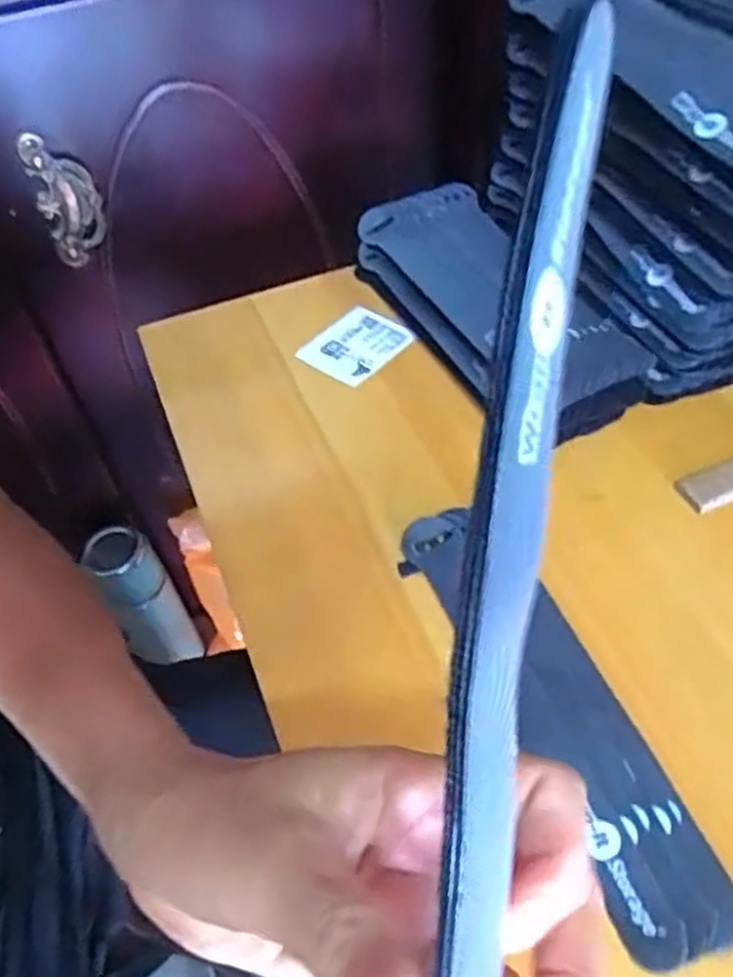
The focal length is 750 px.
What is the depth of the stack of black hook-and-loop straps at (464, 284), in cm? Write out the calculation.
Edge pixels: (378, 205), (611, 422)
Physical span ≈ 18.0 cm
Span in pixels = sqrt((611 - 378)^2 + (422 - 205)^2) = 318 px
Distance from the camera = focal length * physical span / span in pixels = 750 * 18.0 / 318 = 42.5 cm
